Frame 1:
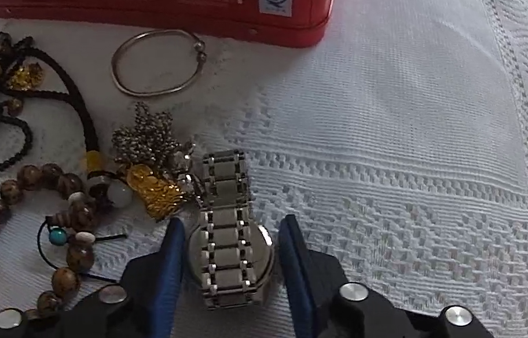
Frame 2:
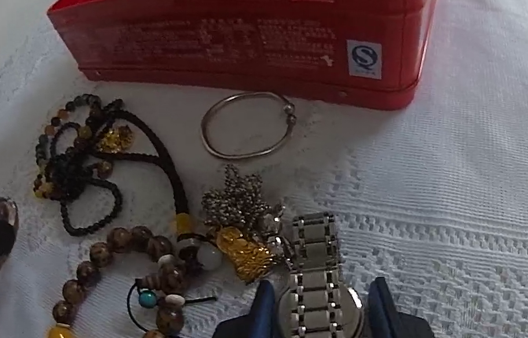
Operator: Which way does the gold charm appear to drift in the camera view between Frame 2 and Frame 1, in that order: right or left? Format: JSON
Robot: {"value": "left"}
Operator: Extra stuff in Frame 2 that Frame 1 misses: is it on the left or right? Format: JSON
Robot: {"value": "left"}
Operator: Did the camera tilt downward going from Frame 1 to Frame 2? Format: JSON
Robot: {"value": "no"}
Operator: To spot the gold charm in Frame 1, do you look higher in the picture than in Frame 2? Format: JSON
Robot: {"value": "yes"}
